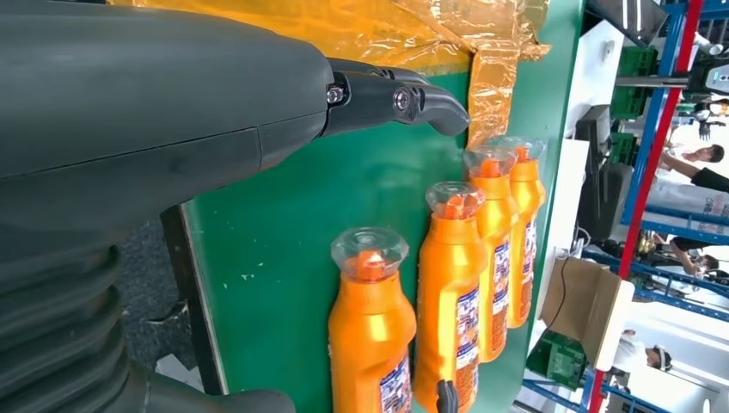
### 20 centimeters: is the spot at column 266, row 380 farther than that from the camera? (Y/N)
Y.

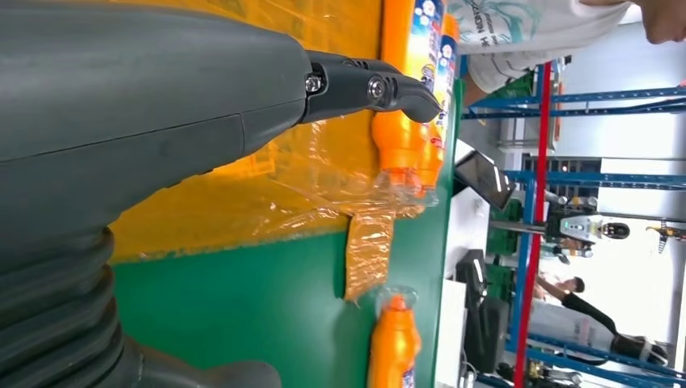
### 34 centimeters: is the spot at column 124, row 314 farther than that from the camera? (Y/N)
N.

